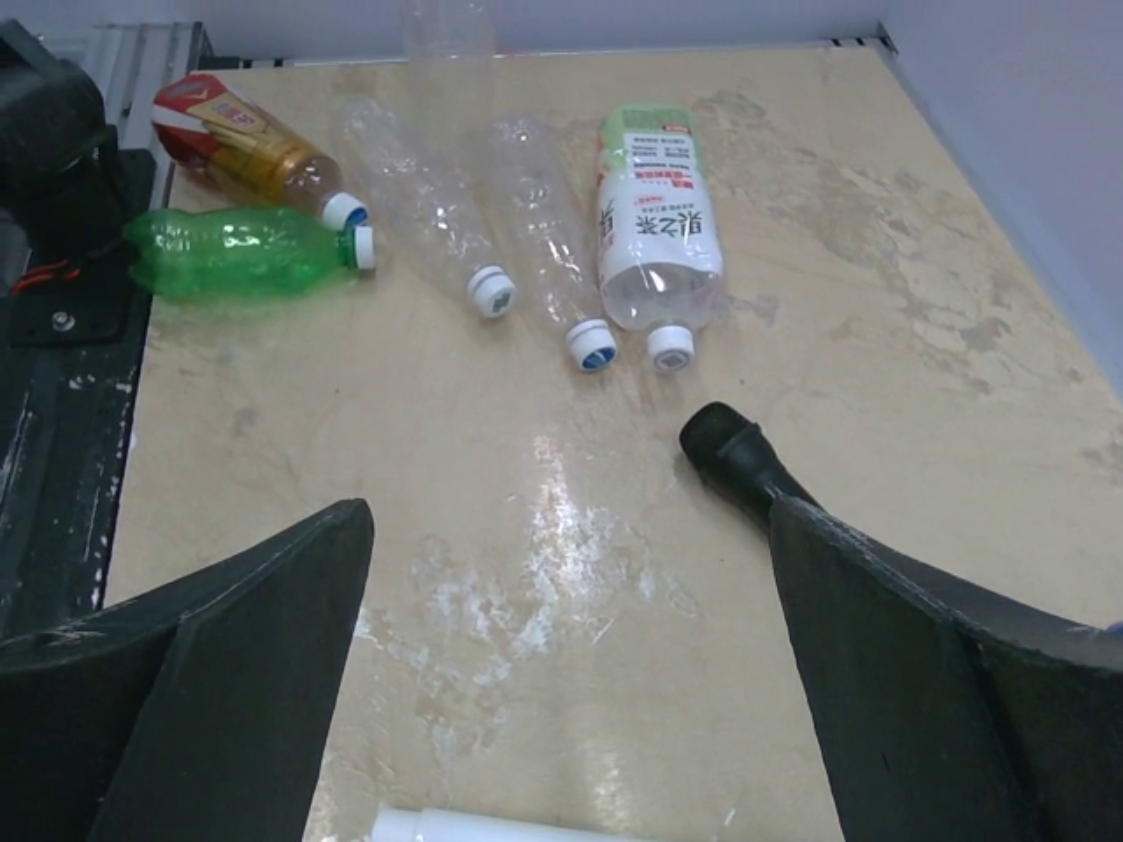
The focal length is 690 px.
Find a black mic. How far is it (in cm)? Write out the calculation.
Pixel: (727, 448)
Edge pixels: (717, 490), (773, 447)
Span in the image = √((773 - 717)² + (490 - 447)²) = 71 px
Actual span ≈ 4.2 cm
Distance = focal length · actual span / span in the image = 690 · 4.2 / 71 = 40.8 cm
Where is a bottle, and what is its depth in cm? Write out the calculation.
Pixel: (239, 249)
Edge pixels: (139, 254), (373, 249)
Span in the image = √((373 - 139)² + (254 - 249)²) = 234 px
Actual span ≈ 15.7 cm
Distance = focal length · actual span / span in the image = 690 · 15.7 / 234 = 46.3 cm
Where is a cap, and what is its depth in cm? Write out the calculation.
Pixel: (590, 342)
Edge pixels: (580, 323), (602, 367)
Span in the image = √((602 - 580)² + (367 - 323)²) = 49 px
Actual span ≈ 3.4 cm
Distance = focal length · actual span / span in the image = 690 · 3.4 / 49 = 47.9 cm
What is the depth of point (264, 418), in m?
0.455
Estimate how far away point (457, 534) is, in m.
0.423
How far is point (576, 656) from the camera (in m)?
0.390
